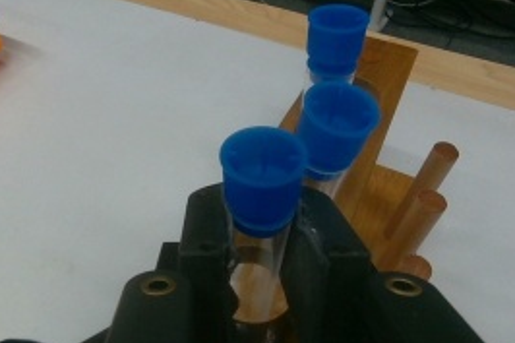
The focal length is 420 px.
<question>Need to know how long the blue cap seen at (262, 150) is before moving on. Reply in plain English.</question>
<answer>Probably 21 mm.</answer>
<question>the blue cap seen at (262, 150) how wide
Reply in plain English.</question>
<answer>roughly 13 mm</answer>
